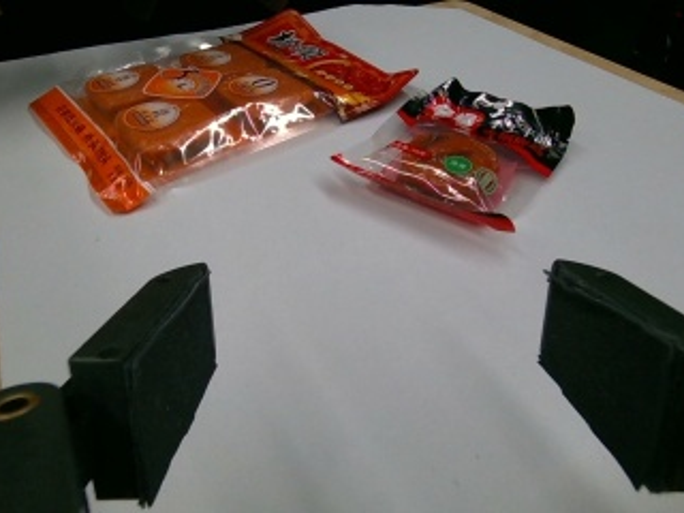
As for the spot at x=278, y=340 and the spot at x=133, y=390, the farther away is the spot at x=278, y=340.
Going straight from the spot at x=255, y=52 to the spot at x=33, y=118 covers eighteen centimetres.
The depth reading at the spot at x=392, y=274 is twenty-four centimetres.
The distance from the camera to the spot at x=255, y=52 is forty-one centimetres.
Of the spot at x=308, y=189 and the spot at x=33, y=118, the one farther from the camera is the spot at x=33, y=118.
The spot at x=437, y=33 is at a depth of forty-nine centimetres.
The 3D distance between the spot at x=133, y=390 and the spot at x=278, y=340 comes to fifteen centimetres.
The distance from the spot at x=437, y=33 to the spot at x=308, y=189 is thirty-one centimetres.
